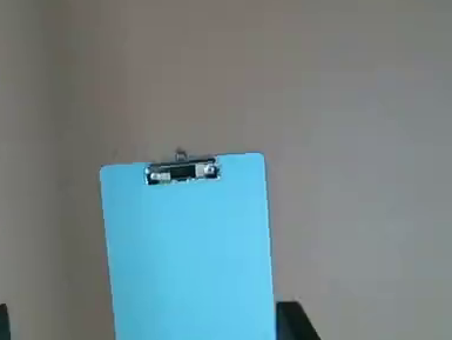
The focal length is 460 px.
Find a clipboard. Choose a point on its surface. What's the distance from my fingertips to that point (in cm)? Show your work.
Where the fingertips would meet: pixel (146, 305), depth ≈ 15.6 cm
Clipboard: pixel (187, 220), depth ≈ 61.8 cm
Ahead = object depth - fingertip depth = 61.8 - 15.6 = 46.2 cm
Right of the fingertips ≈ 2.9 cm
Down from the fingertips ≈ 4.7 cm
Straight-line distance = √(ahead² + right² + down²) = √(46.2² + 2.9² + 4.7²) = 46.5 cm
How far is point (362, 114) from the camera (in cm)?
61.5
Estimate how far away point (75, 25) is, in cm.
59.5
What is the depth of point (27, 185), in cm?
60.5
